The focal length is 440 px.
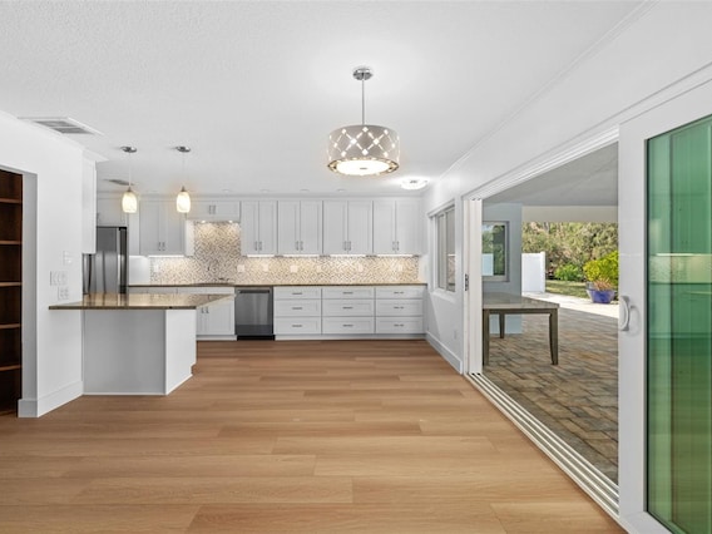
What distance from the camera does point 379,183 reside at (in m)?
6.21

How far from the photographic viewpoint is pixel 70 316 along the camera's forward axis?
3.99 m

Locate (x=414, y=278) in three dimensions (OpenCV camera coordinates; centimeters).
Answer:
(101, 21, 759)

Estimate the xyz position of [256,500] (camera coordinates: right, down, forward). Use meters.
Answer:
(-0.52, 1.23, 2.29)

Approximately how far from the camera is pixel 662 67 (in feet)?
5.94

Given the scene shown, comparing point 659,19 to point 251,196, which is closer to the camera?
point 659,19

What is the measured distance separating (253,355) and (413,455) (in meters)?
3.54

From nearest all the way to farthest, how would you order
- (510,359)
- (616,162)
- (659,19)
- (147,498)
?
1. (659,19)
2. (147,498)
3. (616,162)
4. (510,359)

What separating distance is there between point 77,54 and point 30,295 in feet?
7.31

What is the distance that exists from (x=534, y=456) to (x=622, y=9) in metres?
2.52

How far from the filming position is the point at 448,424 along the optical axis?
336 cm

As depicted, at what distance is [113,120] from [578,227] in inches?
852

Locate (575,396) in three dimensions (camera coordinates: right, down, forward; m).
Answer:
(2.01, 1.19, 4.02)

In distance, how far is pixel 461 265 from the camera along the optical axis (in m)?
4.79

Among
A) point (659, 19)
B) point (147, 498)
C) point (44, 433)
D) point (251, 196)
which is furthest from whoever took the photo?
point (251, 196)

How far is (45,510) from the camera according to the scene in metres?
2.19

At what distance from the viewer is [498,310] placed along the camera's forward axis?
197 inches

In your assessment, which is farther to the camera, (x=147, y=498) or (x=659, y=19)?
(x=147, y=498)

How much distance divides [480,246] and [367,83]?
2549mm

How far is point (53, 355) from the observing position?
378cm

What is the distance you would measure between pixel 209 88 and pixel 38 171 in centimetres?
192

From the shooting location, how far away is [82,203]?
14.2ft

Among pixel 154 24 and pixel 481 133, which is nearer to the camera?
pixel 154 24
